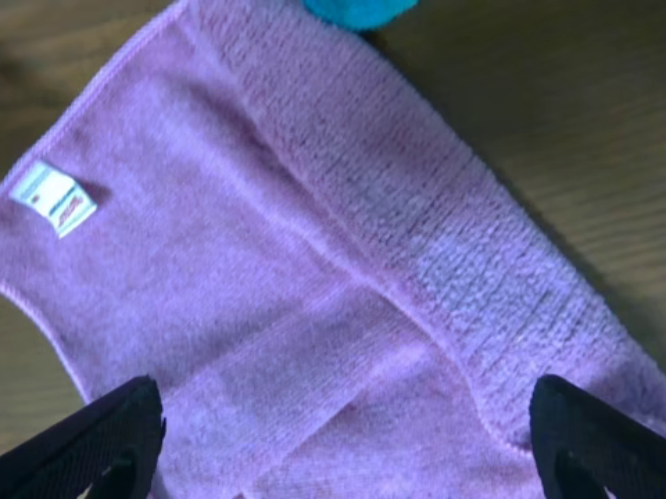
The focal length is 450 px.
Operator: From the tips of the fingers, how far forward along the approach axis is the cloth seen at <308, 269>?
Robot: Around 0.102 meters to go.
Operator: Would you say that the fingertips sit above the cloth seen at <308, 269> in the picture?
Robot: No.
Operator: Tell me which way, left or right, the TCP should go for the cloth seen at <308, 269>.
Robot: Looks like left.
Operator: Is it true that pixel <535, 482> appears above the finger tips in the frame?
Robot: No.
